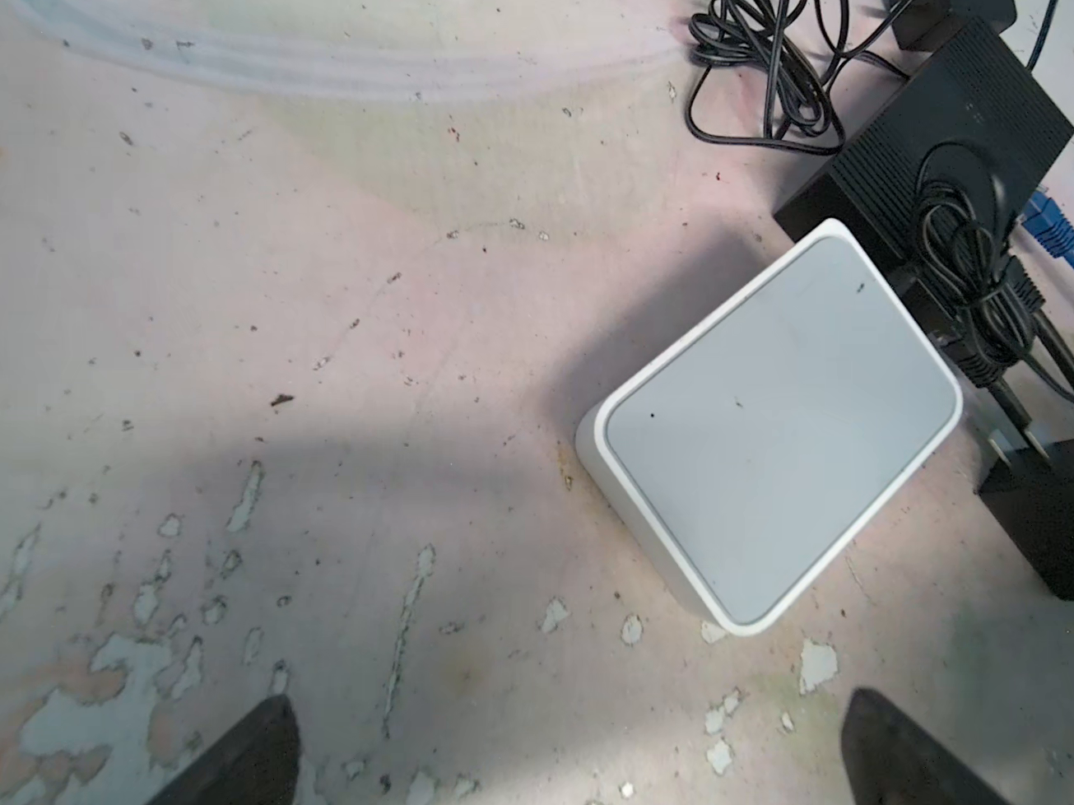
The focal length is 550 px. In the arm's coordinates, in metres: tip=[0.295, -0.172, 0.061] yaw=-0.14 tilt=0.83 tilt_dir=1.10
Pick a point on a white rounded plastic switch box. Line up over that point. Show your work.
White rounded plastic switch box: pixel (755, 444)
Spot straight below the gripper: (490, 673)
Error right in the picture ≈ 0.066 m
Error up in the picture ≈ 0.054 m
Picture right, in the arm's axes = (cos(yaw), sin(yaw)) = (cos(-0.14), sin(-0.14)) = (0.990, -0.140)
Picture up, in the arm's axes = (-sin(yaw), cos(yaw)) = (0.140, 0.990)
Move = error right × picture right + error up × picture up = 0.066 × (0.990, -0.140) + 0.054 × (0.140, 0.990) = (0.073, 0.044) m
Goal = tip + move = (0.295, -0.172) + (0.073, 0.044) = (0.368, -0.128) m
Length of the move = √(0.073² + 0.044²) = 0.085 m
Already lined up (within 0.02 m)? 0.085 ≥ 0.02, so no
